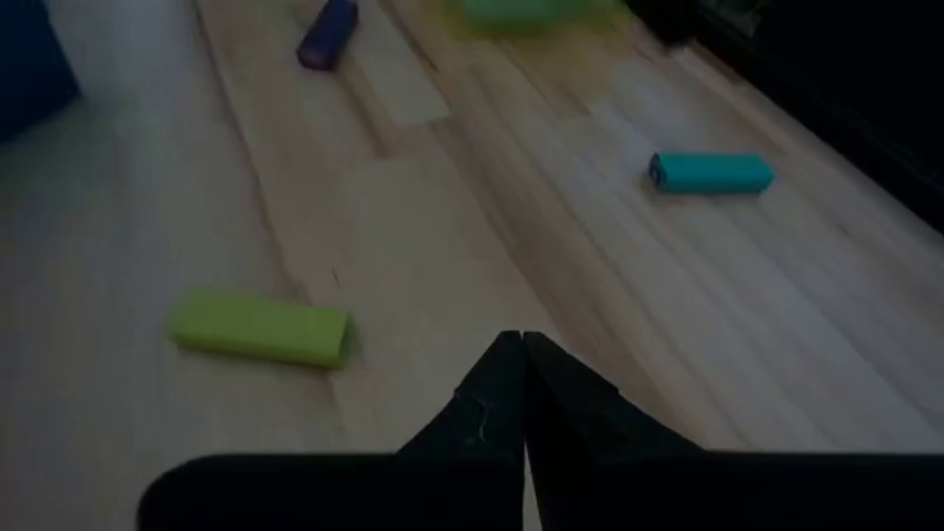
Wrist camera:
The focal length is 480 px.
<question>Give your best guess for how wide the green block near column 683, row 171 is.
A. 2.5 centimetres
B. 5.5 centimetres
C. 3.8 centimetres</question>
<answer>A</answer>
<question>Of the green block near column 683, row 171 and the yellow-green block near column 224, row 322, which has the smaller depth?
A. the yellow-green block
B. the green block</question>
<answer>A</answer>
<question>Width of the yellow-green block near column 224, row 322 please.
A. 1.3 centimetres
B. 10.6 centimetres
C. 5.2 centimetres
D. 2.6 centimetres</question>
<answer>D</answer>
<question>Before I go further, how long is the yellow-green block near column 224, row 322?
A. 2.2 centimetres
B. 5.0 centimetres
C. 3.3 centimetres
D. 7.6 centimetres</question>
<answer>D</answer>
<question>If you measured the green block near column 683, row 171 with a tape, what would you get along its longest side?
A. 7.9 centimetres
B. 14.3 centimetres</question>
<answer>A</answer>
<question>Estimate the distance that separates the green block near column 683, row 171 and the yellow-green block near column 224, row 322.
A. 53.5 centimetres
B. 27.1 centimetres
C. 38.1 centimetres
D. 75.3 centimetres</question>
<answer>B</answer>
